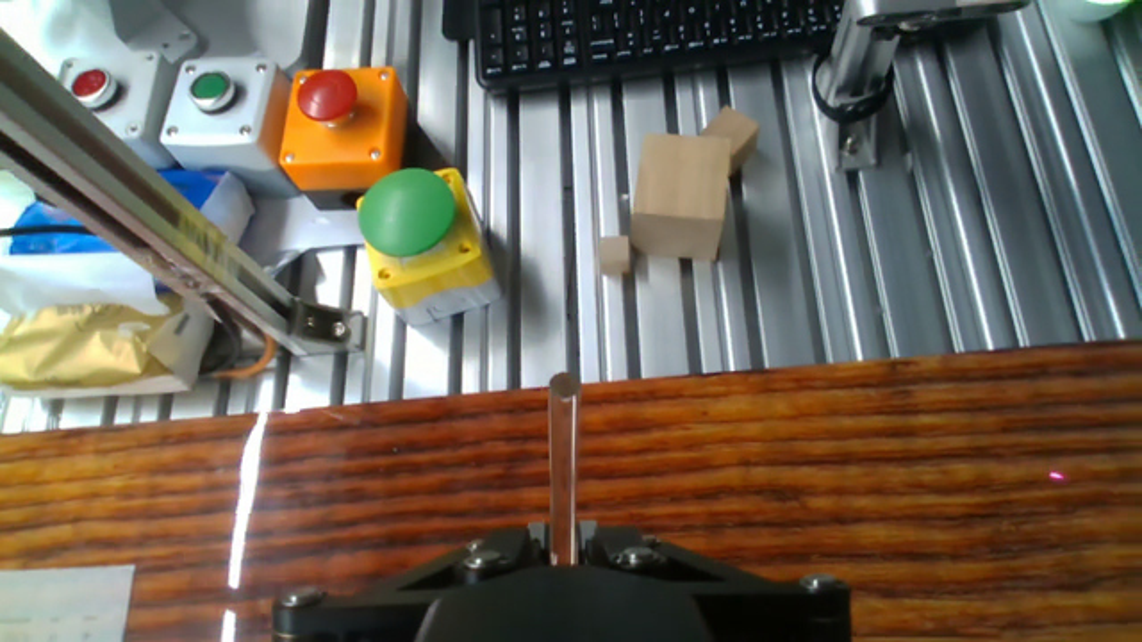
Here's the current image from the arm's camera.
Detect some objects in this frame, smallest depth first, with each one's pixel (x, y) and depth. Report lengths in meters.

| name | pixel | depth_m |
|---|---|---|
| white paper sheet | [90, 603] | 0.496 |
| wooden block | [682, 181] | 0.501 |
| wooden block | [614, 254] | 0.529 |
| metal bracket | [323, 329] | 0.531 |
| blue package | [197, 188] | 0.542 |
| wooden block | [732, 125] | 0.549 |

